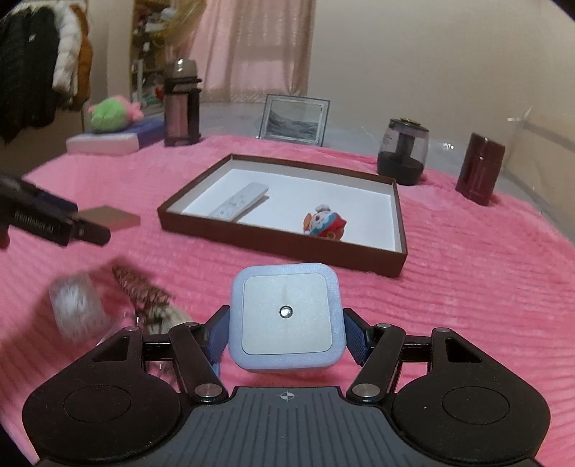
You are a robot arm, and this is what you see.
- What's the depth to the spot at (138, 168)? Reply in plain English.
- 57.7 centimetres or so.
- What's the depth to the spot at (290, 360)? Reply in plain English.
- 11.2 centimetres or so.
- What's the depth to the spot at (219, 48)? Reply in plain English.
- 172.5 centimetres or so.
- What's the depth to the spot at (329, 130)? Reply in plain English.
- 105.5 centimetres or so.
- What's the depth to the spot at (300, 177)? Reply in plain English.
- 52.5 centimetres or so.
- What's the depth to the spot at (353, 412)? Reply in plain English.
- 5.0 centimetres or so.
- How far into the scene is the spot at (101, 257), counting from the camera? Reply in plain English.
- Around 30.6 centimetres.
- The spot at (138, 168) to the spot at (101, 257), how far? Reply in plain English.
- roughly 36.3 centimetres
